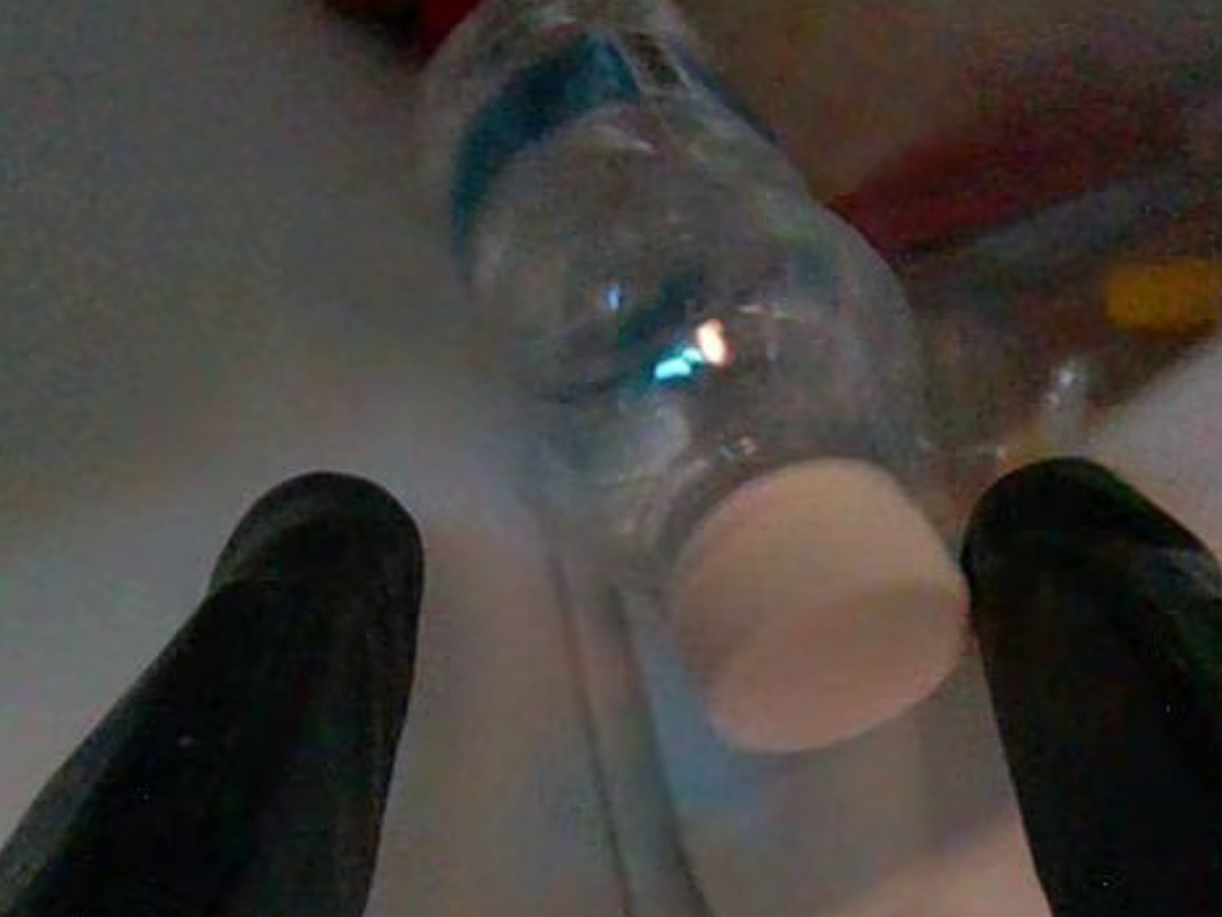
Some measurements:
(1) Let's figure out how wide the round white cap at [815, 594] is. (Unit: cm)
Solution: About 2.6 centimeters across.
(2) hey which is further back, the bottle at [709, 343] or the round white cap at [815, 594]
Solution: the bottle
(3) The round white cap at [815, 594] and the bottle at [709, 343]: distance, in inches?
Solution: About 1.3 inches.
